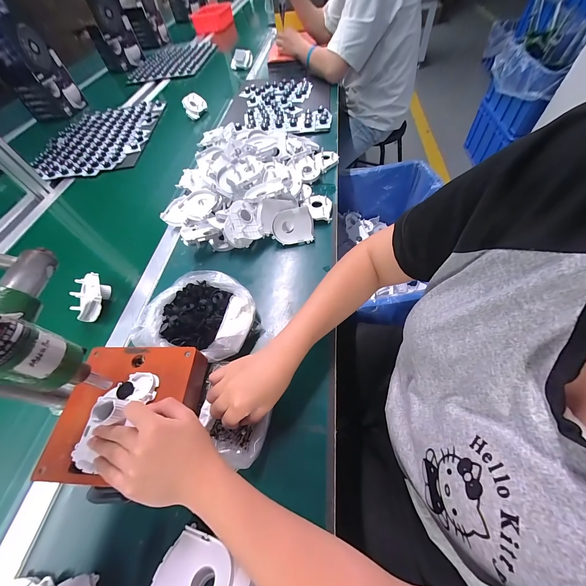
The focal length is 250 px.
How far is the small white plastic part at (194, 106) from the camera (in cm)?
88.5
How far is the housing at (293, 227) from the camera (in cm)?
51.0
